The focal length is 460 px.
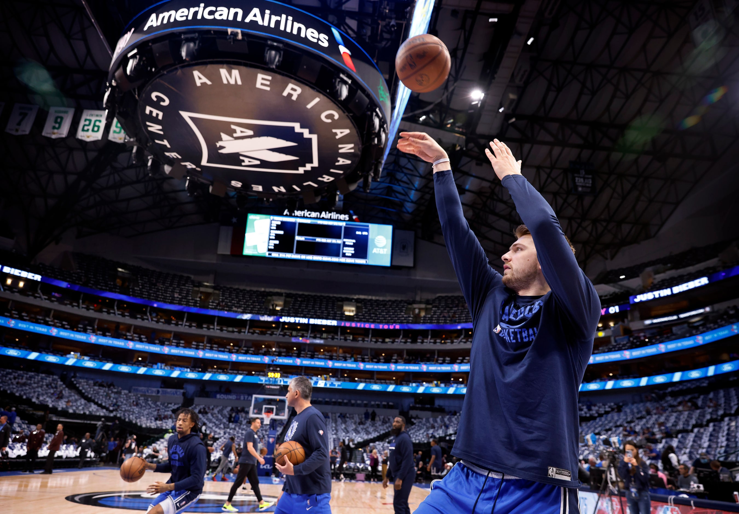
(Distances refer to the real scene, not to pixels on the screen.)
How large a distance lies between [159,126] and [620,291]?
27.2 m

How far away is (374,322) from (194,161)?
28869mm

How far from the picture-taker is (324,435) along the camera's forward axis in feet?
13.6

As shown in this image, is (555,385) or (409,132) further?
(409,132)

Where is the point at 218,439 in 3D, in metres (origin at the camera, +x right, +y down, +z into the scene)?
(-7.84, 9.46, 23.77)

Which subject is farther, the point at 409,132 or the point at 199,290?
the point at 199,290

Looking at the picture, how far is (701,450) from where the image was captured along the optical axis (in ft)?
49.3

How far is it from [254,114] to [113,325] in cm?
3278

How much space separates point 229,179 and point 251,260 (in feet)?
98.3

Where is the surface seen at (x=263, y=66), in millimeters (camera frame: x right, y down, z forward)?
(-1521, -2722, 6574)

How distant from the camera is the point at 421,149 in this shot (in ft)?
6.79

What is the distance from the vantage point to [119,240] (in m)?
35.9

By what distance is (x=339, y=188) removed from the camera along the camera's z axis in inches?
361

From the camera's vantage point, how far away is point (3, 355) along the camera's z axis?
26016mm

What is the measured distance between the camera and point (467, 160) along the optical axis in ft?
81.1

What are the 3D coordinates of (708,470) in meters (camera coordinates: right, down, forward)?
(8.01, 5.03, 10.84)

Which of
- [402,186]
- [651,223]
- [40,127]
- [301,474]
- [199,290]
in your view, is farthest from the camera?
[199,290]

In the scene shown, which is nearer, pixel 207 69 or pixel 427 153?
pixel 427 153

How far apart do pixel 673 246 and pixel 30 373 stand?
36.1 metres

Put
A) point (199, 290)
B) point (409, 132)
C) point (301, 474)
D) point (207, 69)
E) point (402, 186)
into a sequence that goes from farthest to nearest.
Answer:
point (199, 290)
point (402, 186)
point (207, 69)
point (301, 474)
point (409, 132)

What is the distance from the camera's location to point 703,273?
22234 millimetres

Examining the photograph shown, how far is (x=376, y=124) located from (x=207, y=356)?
1149 inches

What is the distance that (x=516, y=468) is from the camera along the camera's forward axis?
1366 mm
